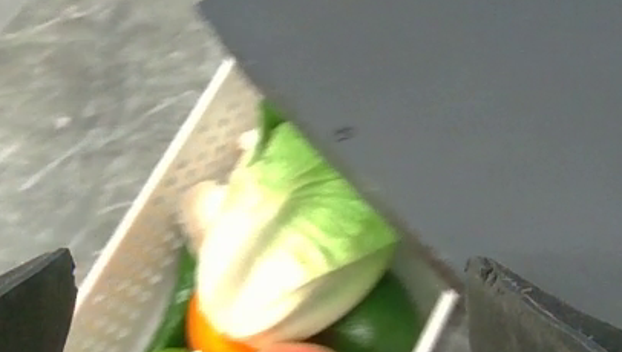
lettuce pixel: column 296, row 227
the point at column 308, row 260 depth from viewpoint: 34.5 cm.
